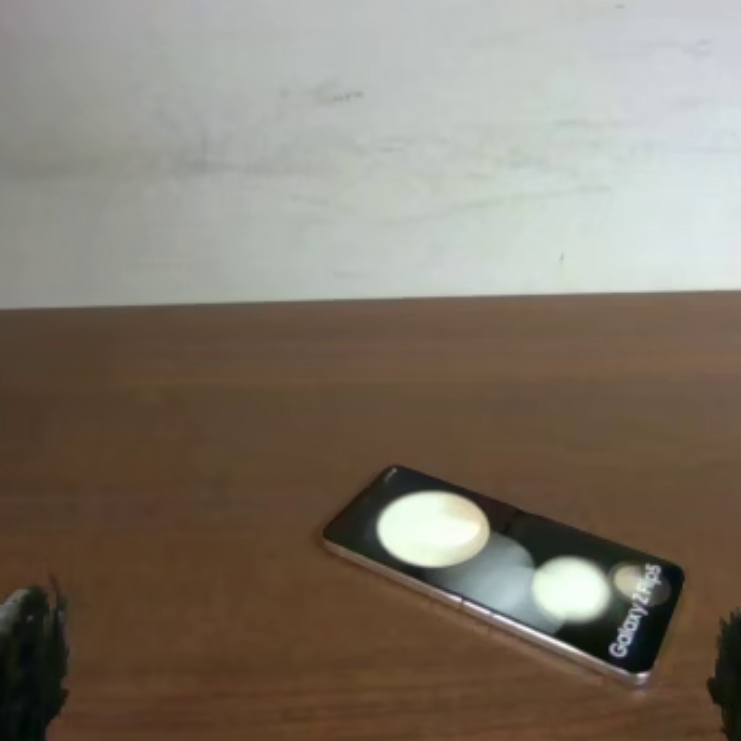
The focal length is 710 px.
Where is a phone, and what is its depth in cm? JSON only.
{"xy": [560, 586], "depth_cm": 32.2}
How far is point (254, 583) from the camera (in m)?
0.337
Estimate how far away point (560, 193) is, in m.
0.580
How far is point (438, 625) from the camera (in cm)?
31.2
